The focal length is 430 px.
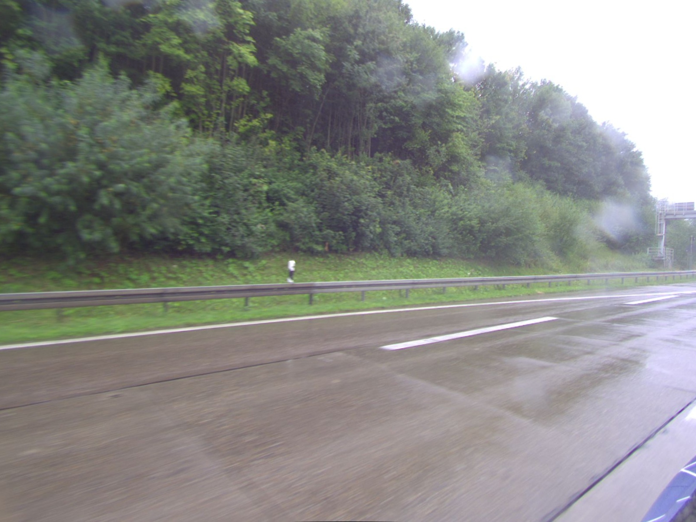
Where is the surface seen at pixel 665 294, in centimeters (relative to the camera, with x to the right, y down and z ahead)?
(1331, 134, 1813)

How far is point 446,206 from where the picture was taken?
74.7 feet

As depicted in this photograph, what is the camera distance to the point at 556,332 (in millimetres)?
8572

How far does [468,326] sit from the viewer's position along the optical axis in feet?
30.6

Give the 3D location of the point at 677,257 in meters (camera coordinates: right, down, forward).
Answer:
(39.60, -0.37, 51.83)

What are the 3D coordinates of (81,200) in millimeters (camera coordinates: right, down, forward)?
(-8091, -1764, 13085)

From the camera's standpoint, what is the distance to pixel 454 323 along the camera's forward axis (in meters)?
9.59

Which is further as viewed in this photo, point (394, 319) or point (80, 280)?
point (80, 280)

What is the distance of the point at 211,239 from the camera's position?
15034mm

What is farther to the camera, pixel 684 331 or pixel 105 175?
pixel 105 175

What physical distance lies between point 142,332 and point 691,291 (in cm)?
2297

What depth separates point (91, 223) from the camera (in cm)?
1119

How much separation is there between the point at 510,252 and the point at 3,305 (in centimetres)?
2325

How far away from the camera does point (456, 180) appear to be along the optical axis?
27142 mm

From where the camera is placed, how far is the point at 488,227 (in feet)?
78.6

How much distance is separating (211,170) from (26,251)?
6.66m

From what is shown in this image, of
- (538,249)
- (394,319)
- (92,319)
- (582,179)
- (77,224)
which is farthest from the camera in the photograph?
(582,179)

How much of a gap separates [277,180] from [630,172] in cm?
8150

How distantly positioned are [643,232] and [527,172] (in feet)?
45.6

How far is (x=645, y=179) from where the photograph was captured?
74965 mm

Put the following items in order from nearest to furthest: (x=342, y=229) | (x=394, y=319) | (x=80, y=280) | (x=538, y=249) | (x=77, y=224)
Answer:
(x=394, y=319)
(x=77, y=224)
(x=80, y=280)
(x=342, y=229)
(x=538, y=249)

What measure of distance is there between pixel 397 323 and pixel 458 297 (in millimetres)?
6363
